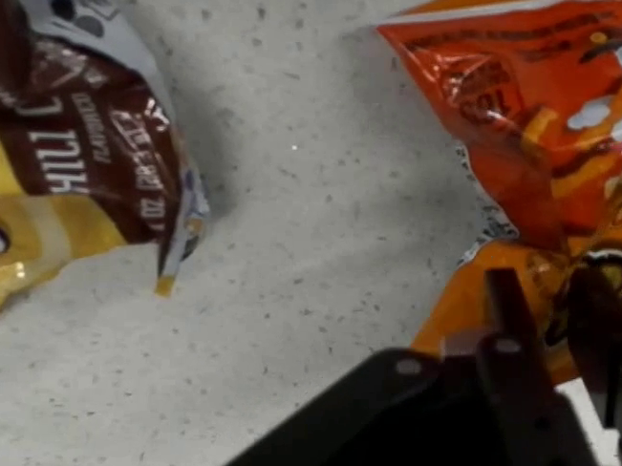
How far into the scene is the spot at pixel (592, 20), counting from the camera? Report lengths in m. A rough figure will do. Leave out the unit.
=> 0.15
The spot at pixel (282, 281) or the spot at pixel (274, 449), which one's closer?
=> spot at pixel (274, 449)
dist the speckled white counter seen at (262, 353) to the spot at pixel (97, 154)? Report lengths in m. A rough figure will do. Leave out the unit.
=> 0.11
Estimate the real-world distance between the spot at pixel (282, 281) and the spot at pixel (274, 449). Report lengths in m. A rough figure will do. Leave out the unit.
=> 0.13
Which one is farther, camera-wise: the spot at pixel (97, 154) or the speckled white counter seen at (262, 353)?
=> speckled white counter seen at (262, 353)
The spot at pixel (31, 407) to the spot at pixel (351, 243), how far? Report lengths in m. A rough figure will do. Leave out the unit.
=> 0.13
